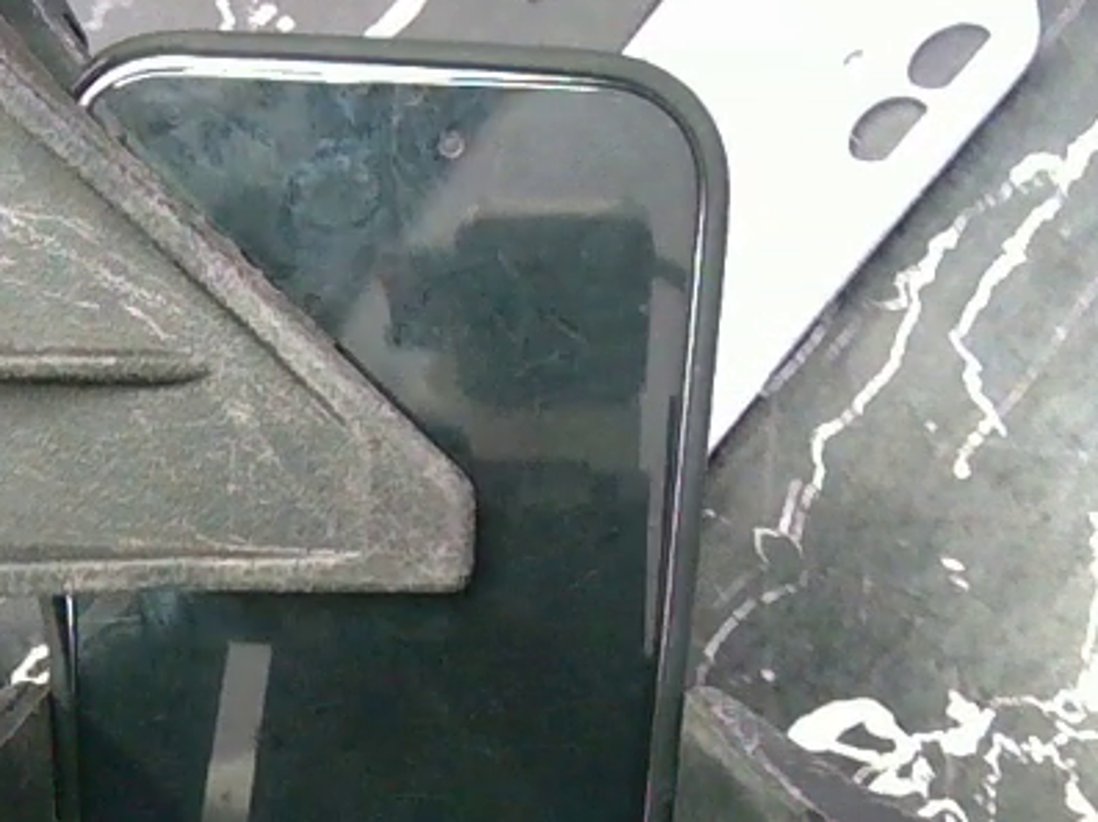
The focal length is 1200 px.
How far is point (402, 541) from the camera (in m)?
0.129
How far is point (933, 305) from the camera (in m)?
0.225
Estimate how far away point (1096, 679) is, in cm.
19.6
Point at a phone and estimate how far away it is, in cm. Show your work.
Position in the image: (363, 768)
Edges: (67, 622), (683, 647)
Size in pixels = sqrt((683 - 67)**2 + (647 - 622)**2) = 617 px
Real size ~ 7.2 cm
Distance from the camera = focal length * real size / size in pixels = 1200 * 7.2 / 617 = 14.0 cm
